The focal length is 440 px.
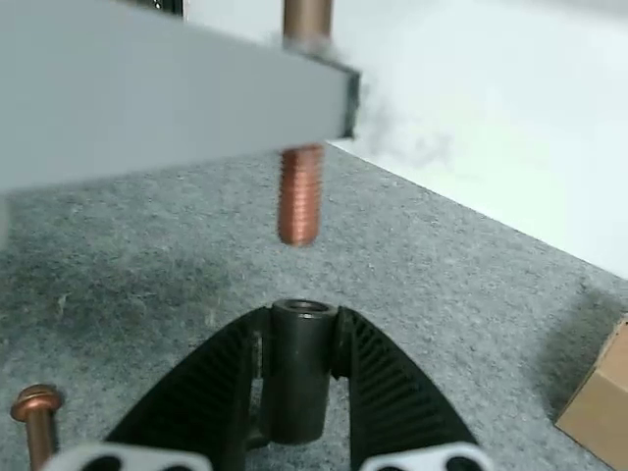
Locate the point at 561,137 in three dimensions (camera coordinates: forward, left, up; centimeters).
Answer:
(41.4, -22.0, 9.1)

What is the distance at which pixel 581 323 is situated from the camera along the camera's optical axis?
0.347m

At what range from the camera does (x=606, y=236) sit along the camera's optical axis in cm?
41.7

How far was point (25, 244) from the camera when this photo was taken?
31.8 centimetres

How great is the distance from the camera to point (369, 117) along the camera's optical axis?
0.537m

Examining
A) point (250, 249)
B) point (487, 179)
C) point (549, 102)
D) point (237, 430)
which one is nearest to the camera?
point (237, 430)

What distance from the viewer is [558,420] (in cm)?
25.6

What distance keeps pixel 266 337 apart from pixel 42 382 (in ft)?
0.588

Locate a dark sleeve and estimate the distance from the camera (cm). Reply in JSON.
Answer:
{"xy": [299, 377], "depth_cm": 11.9}

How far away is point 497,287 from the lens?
1.215ft

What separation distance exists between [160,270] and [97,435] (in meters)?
0.127

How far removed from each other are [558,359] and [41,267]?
0.360m

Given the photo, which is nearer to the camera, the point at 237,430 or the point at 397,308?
the point at 237,430

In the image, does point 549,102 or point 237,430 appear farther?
point 549,102

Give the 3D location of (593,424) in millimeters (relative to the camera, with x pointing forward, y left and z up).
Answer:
(241, -146, -103)

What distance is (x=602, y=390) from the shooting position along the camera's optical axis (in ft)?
0.762

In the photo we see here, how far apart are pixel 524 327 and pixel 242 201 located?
264mm

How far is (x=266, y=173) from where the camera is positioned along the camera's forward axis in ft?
1.580
